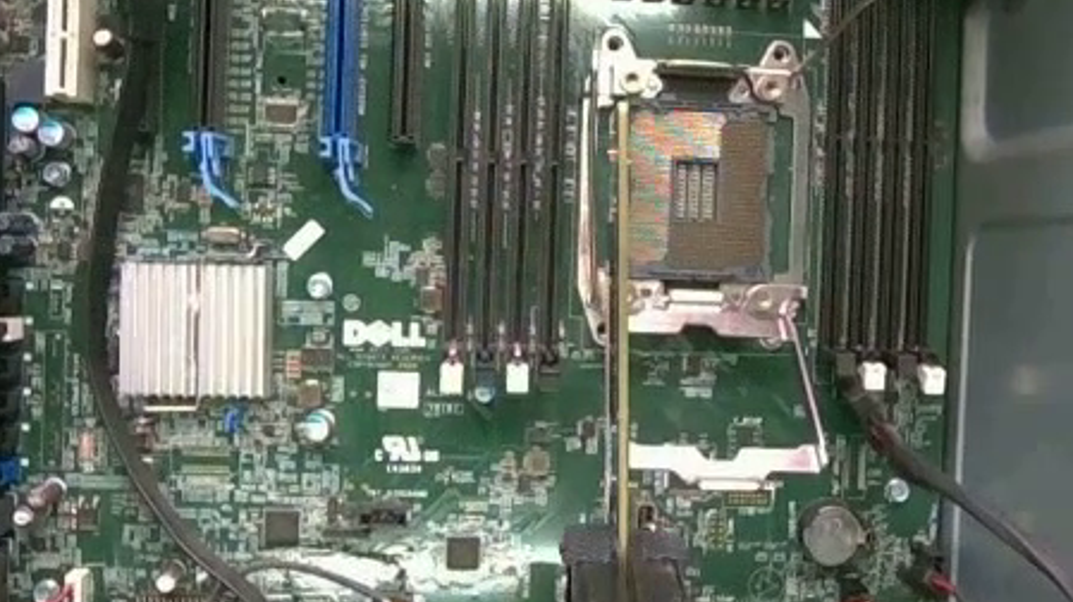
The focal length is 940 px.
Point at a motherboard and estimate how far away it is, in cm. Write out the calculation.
Location: (534, 189)
Opposite edges: (7, 159), (951, 164)
Size in the image = √((951 - 7)² + (164 - 159)²) = 944 px
Real size ≈ 30.8 cm
Depth = focal length × real size / size in the image = 940 × 30.8 / 944 = 30.7 cm
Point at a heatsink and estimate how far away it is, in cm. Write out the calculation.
Location: (199, 321)
Opposite edges: (120, 330), (271, 330)
Size in the image = 271 - 120 = 151 px
Real size ≈ 4.6 cm
Depth = focal length × real size / size in the image = 940 × 4.6 / 151 = 28.6 cm
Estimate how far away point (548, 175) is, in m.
0.307
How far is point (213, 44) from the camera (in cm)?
29.1
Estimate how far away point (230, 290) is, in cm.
29.4
